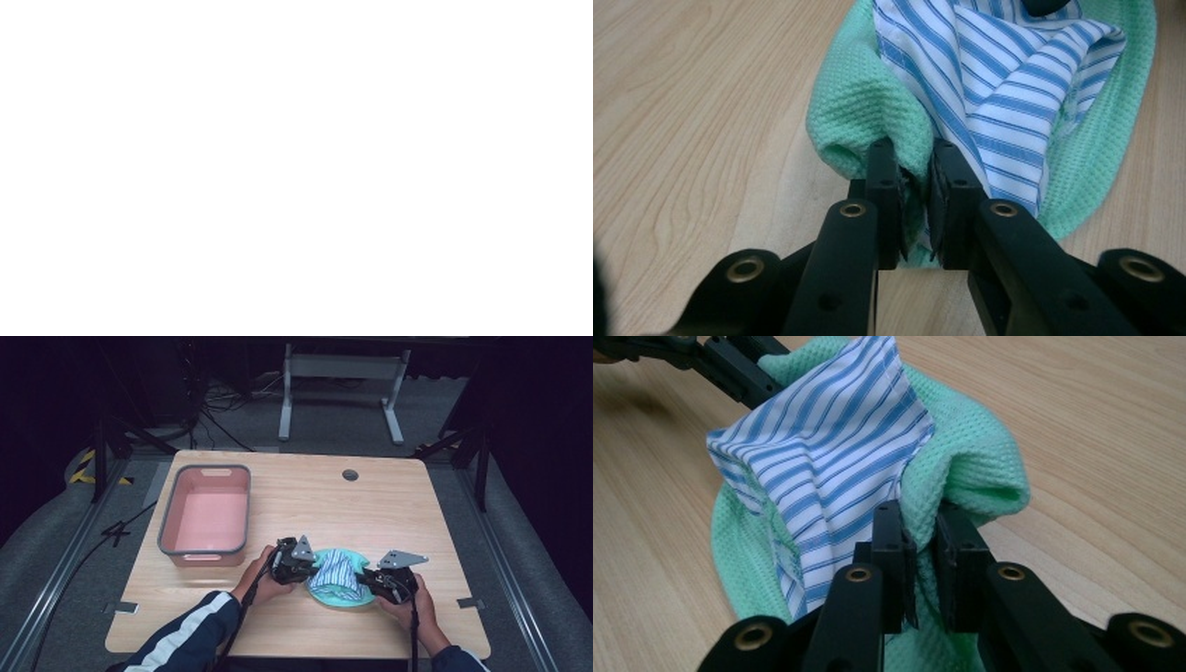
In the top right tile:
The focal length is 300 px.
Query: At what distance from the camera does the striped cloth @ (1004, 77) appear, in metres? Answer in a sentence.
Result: Relative to the camera, the striped cloth @ (1004, 77) sits at a depth of 0.122 metres.
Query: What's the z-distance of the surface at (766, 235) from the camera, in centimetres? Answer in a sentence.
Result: The depth of the surface at (766, 235) is 13.5 centimetres.
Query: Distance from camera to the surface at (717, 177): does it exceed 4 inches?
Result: Yep
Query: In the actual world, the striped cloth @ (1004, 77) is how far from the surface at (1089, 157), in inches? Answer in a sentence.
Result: The estimated distance from the surface at (1089, 157) to the striped cloth @ (1004, 77) is 2.0 inches.
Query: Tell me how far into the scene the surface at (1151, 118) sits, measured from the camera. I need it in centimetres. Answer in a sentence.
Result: The camera is separated from the surface at (1151, 118) by 15.1 centimetres.
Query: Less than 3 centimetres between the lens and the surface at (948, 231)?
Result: Nope
